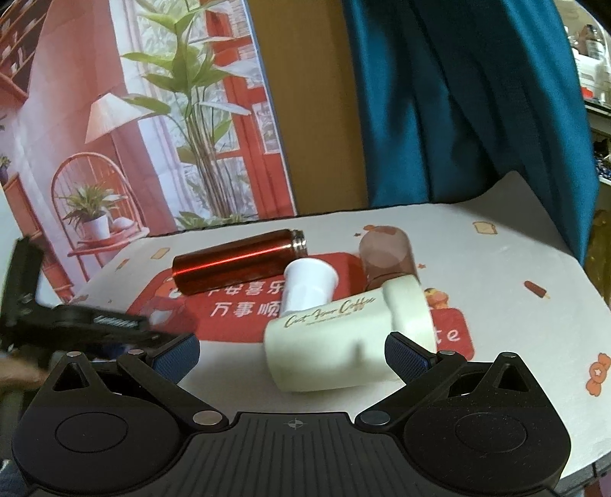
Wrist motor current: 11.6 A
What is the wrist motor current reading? The wrist motor current is 11.6 A.
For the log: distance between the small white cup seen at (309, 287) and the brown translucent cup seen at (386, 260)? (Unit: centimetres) 9.3
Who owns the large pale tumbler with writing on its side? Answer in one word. Unknown
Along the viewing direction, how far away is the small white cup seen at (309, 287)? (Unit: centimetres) 30.6
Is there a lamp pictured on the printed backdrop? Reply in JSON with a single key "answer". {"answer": "yes"}
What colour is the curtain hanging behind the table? The curtain is blue.
